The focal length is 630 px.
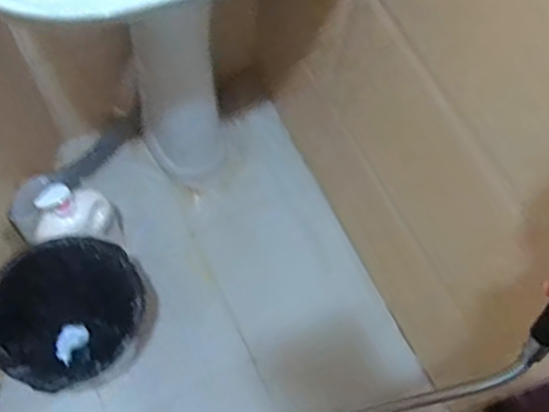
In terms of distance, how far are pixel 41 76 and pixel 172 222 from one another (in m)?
0.394

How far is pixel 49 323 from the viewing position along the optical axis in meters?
1.174

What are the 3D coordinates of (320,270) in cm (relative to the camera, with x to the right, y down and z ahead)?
(9.6, 13.8, 132.1)

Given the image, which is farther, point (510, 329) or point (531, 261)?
point (510, 329)

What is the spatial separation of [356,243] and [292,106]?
1.070 feet

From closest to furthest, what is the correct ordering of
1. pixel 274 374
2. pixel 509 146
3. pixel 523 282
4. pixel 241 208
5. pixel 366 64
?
pixel 509 146, pixel 523 282, pixel 366 64, pixel 274 374, pixel 241 208

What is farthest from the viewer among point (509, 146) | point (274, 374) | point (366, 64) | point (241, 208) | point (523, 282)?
point (241, 208)

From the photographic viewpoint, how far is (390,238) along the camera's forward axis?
1.162 meters

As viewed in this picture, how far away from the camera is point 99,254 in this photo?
3.447 ft

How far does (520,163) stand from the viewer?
73.6cm

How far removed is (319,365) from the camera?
1242mm

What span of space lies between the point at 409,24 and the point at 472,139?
0.572 feet

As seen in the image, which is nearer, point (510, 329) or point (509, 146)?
point (509, 146)

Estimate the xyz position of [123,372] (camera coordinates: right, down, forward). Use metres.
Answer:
(-0.295, 0.328, 1.208)

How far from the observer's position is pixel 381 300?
1.313 m

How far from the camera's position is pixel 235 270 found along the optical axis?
1309 mm

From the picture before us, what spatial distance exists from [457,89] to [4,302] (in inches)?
30.89

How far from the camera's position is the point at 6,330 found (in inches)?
41.07

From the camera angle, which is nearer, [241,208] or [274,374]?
[274,374]

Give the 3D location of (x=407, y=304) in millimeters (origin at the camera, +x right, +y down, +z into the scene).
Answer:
(253, 189, 1195)

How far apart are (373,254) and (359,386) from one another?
0.862ft

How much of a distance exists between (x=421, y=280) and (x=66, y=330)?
687 millimetres

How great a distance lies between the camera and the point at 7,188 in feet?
3.678
